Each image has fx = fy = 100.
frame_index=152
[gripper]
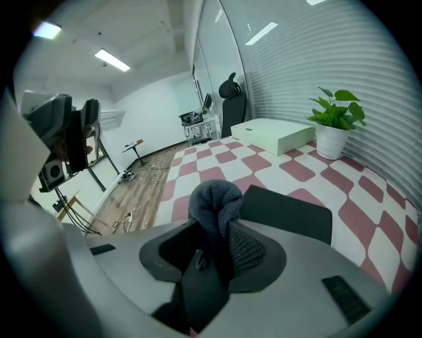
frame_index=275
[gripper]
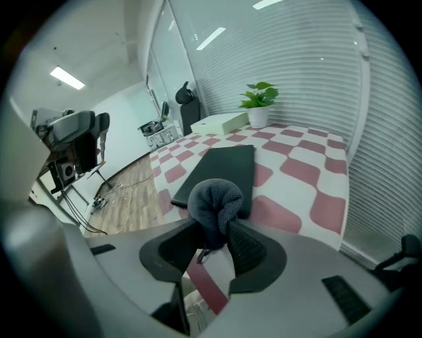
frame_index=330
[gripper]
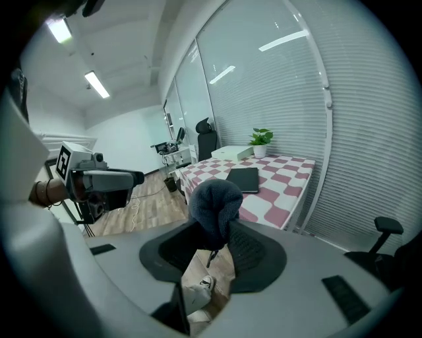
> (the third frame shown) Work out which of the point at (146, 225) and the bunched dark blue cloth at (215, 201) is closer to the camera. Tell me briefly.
Closer: the bunched dark blue cloth at (215, 201)
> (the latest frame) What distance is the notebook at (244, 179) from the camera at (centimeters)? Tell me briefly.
It's about 44.1 centimeters away.
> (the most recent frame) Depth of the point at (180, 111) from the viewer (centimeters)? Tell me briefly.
I'd say 196.7 centimeters.
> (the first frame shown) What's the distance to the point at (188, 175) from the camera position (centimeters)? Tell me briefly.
I'd say 29.6 centimeters.
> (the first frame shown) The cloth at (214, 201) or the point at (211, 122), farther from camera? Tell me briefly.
the point at (211, 122)
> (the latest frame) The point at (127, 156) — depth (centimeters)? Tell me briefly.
About 303.1 centimeters from the camera.
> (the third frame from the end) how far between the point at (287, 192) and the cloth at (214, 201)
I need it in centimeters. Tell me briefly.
~15.5 centimeters
